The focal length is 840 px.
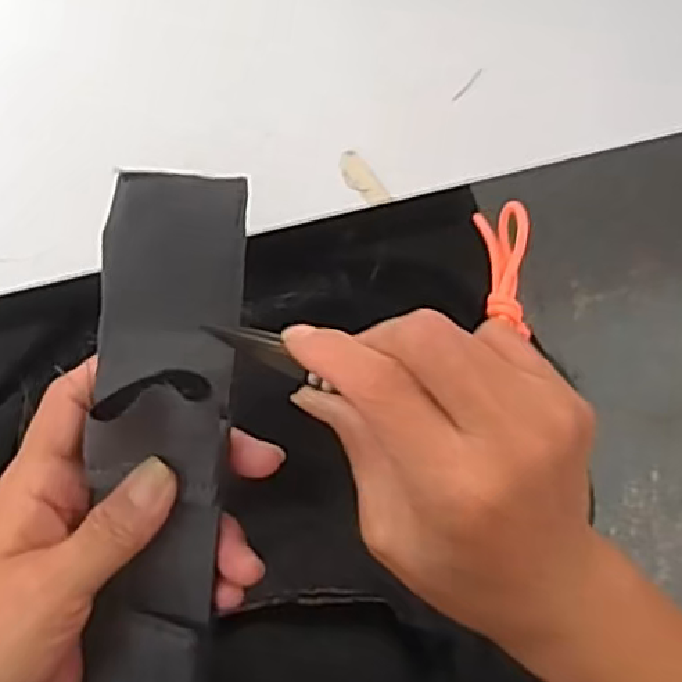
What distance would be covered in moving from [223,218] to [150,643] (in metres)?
0.141

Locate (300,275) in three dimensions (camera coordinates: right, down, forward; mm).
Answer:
(-23, -37, 468)

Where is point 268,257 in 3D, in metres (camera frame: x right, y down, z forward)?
(-0.041, -0.047, 0.469)

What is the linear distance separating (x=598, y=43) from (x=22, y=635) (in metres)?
0.324

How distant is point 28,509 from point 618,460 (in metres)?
1.136

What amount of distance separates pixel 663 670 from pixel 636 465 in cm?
103.2

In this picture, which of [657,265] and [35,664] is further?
[657,265]

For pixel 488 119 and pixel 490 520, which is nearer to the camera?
pixel 490 520

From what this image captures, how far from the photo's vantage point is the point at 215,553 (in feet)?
0.947

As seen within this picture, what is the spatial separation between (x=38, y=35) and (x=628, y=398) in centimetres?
107.4

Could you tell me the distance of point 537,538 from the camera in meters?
0.253

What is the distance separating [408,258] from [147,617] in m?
0.235

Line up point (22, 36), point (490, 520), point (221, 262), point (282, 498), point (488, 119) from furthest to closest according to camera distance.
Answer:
1. point (282, 498)
2. point (488, 119)
3. point (22, 36)
4. point (221, 262)
5. point (490, 520)

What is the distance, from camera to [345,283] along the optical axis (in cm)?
46.0

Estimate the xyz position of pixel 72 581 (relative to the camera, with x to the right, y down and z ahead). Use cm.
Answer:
(-8.1, 7.2, 25.3)

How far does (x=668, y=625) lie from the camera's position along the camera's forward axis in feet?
0.958

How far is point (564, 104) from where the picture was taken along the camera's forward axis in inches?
14.53

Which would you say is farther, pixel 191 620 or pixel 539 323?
pixel 539 323

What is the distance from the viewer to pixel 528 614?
0.264m

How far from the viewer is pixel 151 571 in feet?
0.924

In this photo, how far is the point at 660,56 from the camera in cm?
37.5

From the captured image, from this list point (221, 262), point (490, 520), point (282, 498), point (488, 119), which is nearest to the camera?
point (490, 520)

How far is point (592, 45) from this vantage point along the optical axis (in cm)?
37.1
